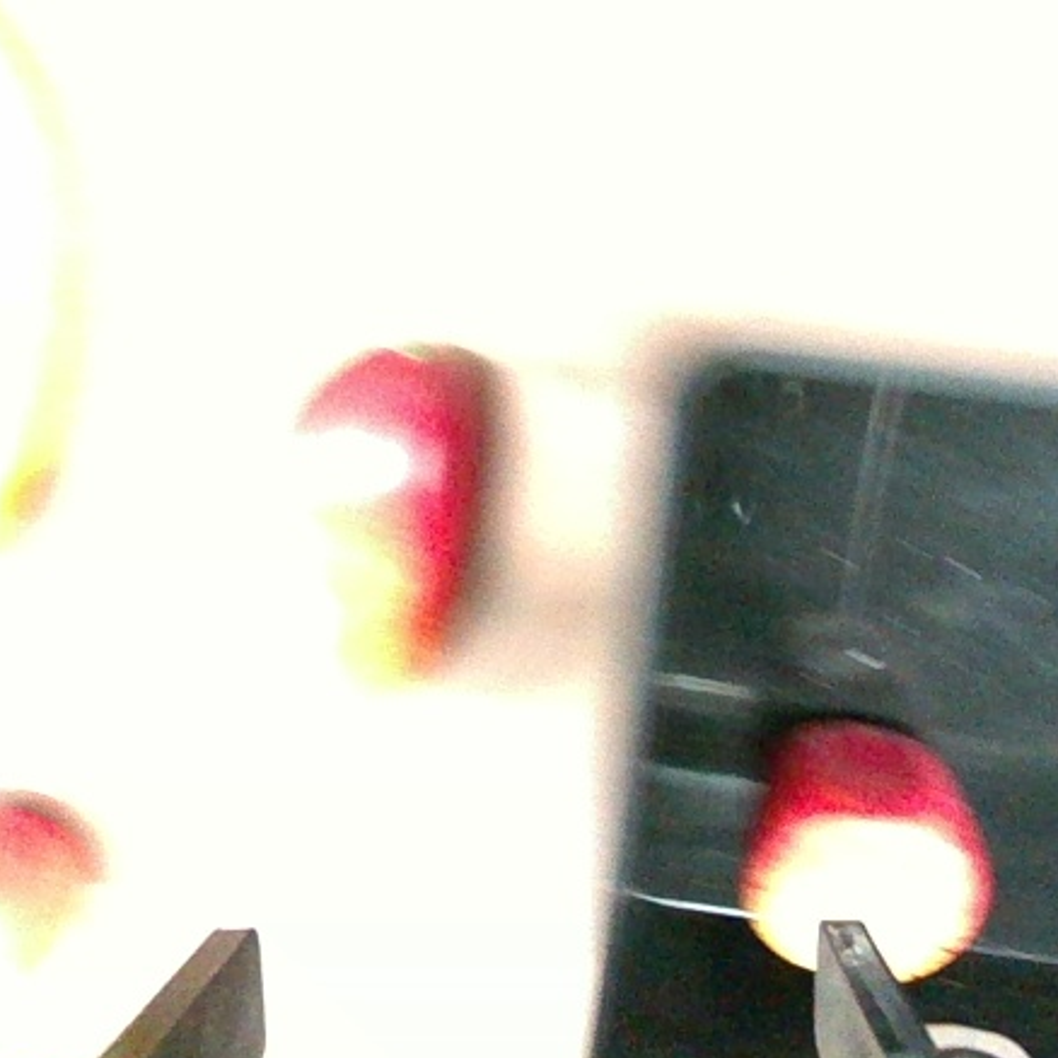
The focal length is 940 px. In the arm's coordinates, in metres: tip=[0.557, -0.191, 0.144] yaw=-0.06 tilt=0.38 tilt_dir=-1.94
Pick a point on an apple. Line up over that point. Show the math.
Apple: at (394, 428)
Where the gripper would land: (626, 580)
Offset right in the image ~ -0.055 m
Offset up in the image ~ 0.061 m
Image right, in the arm's axes = (cos(yaw), sin(yaw)) = (cos(-0.06), sin(-0.06)) = (0.998, -0.060)
Image up, in the arm's axes = (-sin(yaw), cos(yaw)) = (0.060, 0.998)
Move = offset right * image right + offset up * image up = -0.055 * (0.998, -0.060) + 0.061 * (0.060, 0.998) = (-0.051, 0.064) m
New position = tip + move = (0.557, -0.191) + (-0.051, 0.064) = (0.506, -0.127) m
Length of the move = sqrt((-0.051)**2 + 0.064**2) = 0.082 m
Lined up already (within 0.02 m)? 0.082 >= 0.02, so no
